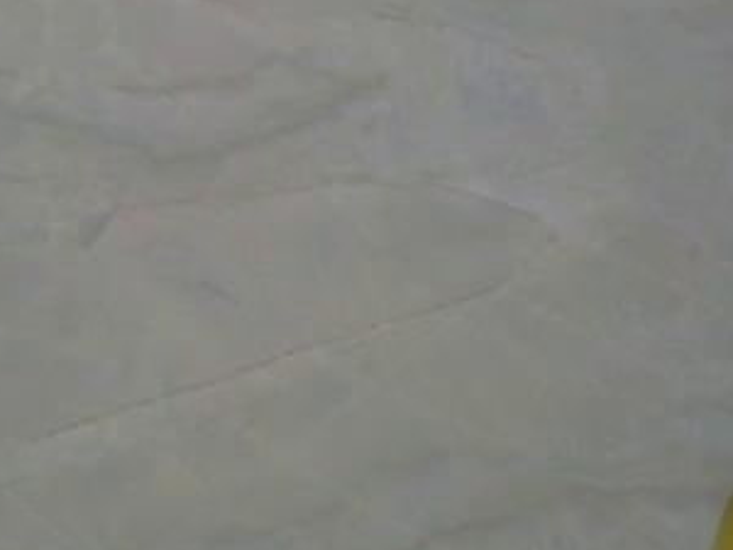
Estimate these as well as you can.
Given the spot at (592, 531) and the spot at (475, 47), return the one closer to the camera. the spot at (592, 531)
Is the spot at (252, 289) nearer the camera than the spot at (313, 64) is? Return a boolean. true
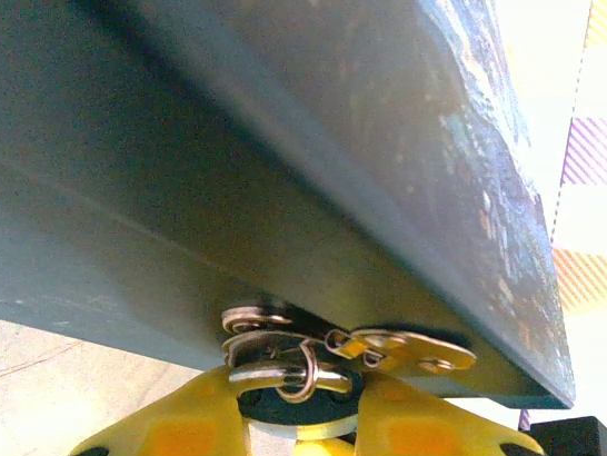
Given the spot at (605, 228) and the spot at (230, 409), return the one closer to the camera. the spot at (230, 409)
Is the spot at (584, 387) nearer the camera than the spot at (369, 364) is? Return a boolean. false
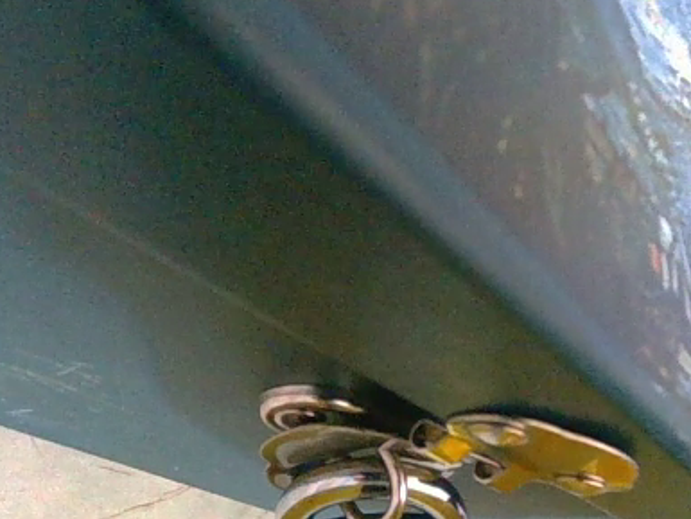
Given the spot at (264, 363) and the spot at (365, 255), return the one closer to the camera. the spot at (365, 255)
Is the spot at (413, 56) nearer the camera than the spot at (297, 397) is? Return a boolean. true
